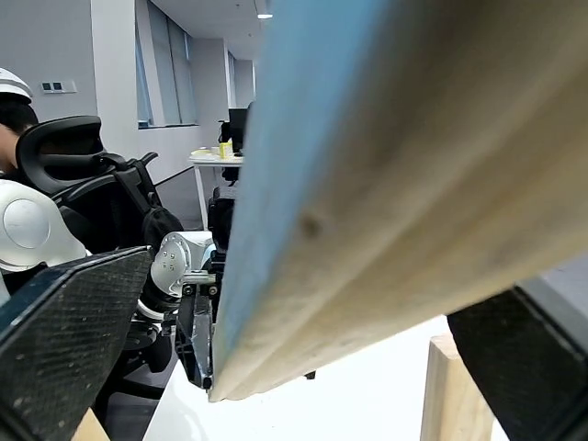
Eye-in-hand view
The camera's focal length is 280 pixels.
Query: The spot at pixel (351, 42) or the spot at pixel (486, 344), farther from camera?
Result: spot at pixel (486, 344)
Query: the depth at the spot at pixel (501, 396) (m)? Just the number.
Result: 0.062
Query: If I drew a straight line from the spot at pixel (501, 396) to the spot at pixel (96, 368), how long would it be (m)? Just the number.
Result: 0.096
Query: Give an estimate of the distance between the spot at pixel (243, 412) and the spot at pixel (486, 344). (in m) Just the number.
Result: 0.371
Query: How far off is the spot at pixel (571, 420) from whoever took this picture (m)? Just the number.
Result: 0.046
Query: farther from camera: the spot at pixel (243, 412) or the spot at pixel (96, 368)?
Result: spot at pixel (243, 412)
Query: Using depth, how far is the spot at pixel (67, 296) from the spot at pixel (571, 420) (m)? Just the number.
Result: 0.099
